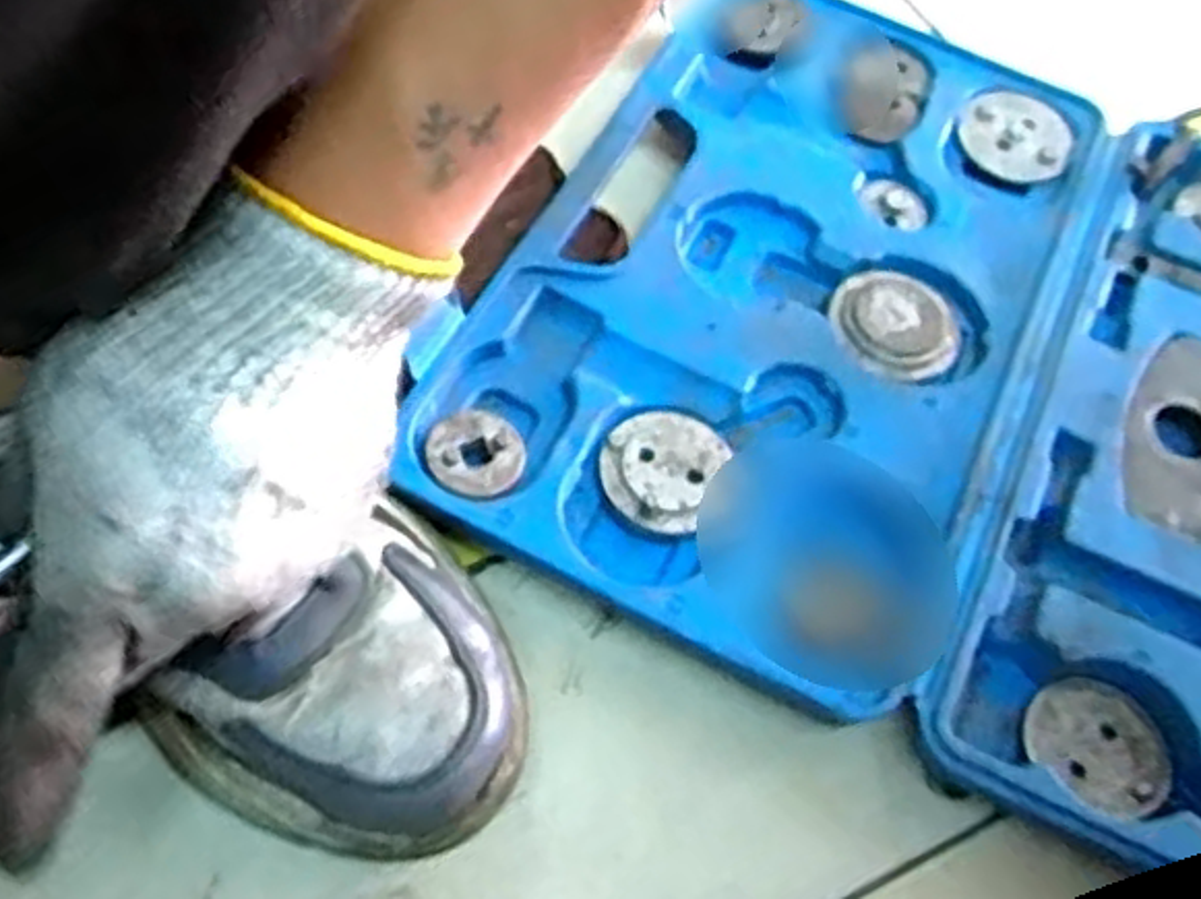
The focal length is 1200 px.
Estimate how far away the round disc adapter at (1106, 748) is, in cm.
40.0
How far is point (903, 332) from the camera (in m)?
0.48
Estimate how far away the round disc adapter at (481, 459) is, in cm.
43.2
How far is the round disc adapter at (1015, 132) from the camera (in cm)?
55.6
